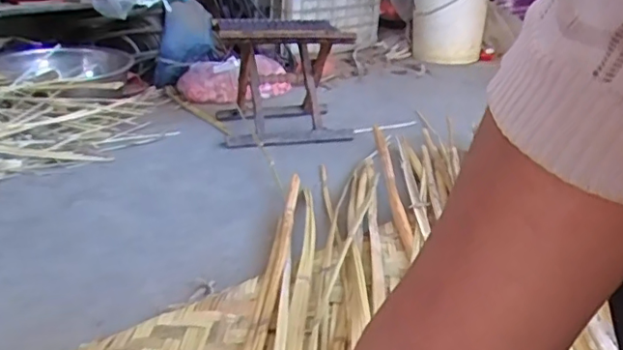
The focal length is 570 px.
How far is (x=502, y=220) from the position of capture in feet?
0.689

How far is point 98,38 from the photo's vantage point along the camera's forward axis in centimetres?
142.4

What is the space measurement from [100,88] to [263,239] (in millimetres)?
571

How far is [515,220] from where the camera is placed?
8.11 inches

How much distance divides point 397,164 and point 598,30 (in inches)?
35.01

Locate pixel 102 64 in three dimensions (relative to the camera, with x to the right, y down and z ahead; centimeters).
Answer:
(-55.9, -29.6, 153.6)

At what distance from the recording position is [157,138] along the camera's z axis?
126.5cm

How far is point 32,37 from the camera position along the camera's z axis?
1.294 m

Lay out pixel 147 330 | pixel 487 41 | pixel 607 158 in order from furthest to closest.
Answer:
1. pixel 487 41
2. pixel 147 330
3. pixel 607 158

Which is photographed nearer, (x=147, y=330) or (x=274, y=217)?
(x=147, y=330)

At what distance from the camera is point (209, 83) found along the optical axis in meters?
1.475

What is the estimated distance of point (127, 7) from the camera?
4.230 feet

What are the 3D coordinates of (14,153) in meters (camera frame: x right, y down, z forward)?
(-0.568, -0.042, 1.097)

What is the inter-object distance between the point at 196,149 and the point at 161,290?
50.3 centimetres

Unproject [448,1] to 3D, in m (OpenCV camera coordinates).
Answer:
(0.432, -0.546, 1.810)

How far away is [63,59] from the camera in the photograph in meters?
1.404

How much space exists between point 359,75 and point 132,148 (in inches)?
32.27

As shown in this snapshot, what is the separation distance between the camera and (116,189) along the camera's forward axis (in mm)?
1011

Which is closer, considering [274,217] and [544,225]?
[544,225]

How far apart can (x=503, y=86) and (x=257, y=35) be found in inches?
36.99

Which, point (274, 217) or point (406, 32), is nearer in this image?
point (274, 217)

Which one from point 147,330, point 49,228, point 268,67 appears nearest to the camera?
point 147,330

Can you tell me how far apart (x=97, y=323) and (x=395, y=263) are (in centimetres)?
38.5
